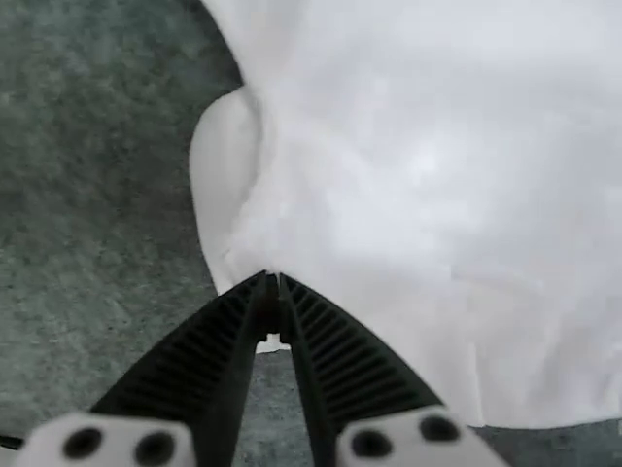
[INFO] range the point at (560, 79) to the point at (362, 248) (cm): 7.6
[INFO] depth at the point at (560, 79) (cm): 12.4
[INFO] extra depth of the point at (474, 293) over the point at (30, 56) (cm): 2.3
